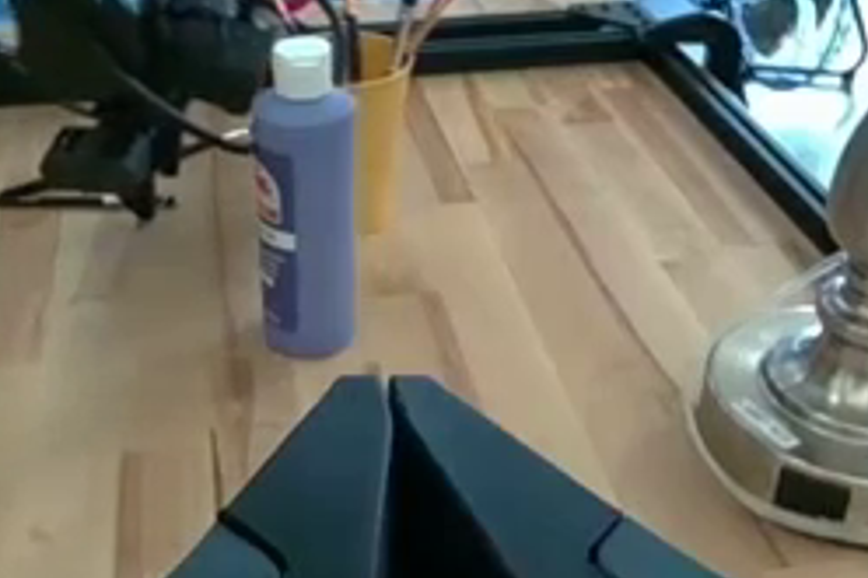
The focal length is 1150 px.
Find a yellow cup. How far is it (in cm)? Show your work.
Location: (379, 54)
Edges: (378, 33), (378, 232)
Apparent size = 232 - 33 = 199 px
Real size ≈ 11.9 cm
Distance from the camera = focal length * real size / apparent size = 1150 * 11.9 / 199 = 68.8 cm
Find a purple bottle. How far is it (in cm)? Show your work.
Location: (299, 113)
Edges: (260, 197), (351, 197)
Apparent size = 351 - 260 = 91 px
Real size ≈ 4.4 cm
Distance from the camera = focal length * real size / apparent size = 1150 * 4.4 / 91 = 55.6 cm
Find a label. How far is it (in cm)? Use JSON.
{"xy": [278, 194], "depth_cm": 55.0}
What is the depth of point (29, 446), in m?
0.54
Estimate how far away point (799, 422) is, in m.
0.48
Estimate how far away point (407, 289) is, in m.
0.64
